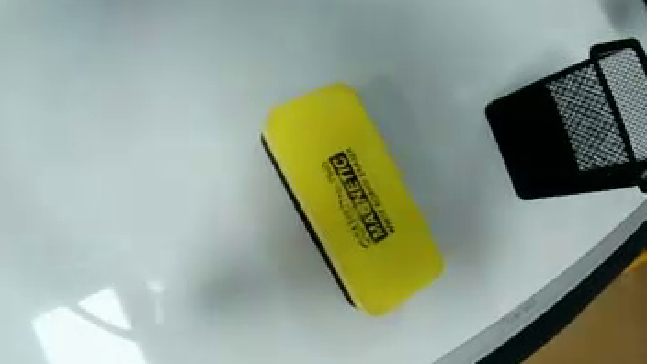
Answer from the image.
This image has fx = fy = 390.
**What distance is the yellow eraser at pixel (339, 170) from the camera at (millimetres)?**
179

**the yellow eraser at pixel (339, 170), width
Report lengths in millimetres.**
52

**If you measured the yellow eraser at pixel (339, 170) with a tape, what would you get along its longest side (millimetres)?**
109

